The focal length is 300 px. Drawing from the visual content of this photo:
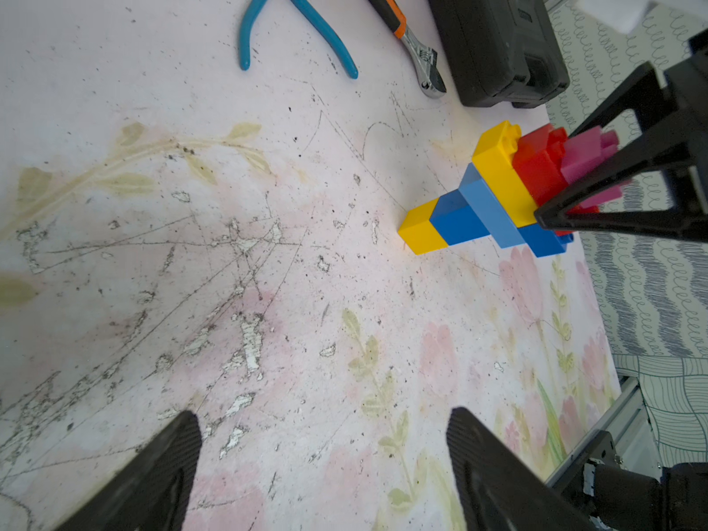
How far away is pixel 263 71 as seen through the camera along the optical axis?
235 mm

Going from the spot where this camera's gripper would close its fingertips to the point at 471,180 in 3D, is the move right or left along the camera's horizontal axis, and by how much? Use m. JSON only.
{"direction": "right", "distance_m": 0.095}

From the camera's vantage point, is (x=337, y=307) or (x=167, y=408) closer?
(x=167, y=408)

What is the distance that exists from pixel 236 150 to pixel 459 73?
0.341 meters

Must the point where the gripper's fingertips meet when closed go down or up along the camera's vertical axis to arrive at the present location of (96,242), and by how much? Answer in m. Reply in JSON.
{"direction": "up", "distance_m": 0.060}

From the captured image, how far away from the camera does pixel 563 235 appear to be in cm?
23.1

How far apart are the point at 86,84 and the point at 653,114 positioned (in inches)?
13.65

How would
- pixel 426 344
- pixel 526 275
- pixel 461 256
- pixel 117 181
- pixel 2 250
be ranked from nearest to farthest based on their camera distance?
pixel 2 250
pixel 117 181
pixel 426 344
pixel 461 256
pixel 526 275

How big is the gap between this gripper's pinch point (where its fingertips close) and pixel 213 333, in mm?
116

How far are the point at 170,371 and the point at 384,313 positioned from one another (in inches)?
6.72

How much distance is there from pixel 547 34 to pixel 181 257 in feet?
1.958

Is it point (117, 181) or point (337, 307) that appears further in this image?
point (337, 307)

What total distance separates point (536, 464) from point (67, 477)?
44.2cm

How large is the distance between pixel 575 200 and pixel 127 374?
0.277 m

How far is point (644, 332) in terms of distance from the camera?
0.622 metres

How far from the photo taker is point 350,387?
0.236 meters

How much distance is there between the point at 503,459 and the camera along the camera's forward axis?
77 mm

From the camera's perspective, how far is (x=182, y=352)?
0.552 ft

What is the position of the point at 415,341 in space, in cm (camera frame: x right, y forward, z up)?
(5.6, 28.9, -6.7)

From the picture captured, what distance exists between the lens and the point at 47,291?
0.135 metres

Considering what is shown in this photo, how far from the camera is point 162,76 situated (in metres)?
0.185

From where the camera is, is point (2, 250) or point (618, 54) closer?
point (2, 250)

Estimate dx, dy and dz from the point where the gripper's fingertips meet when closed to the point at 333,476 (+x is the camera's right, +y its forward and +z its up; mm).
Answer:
(-5, 119, -92)

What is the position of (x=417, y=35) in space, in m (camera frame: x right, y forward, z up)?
(0.079, 0.383, 0.274)

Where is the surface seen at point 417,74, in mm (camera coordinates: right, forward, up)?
(75, 366, 217)

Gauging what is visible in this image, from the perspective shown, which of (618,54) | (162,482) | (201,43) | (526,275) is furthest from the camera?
(618,54)

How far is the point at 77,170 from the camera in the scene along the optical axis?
15.0cm
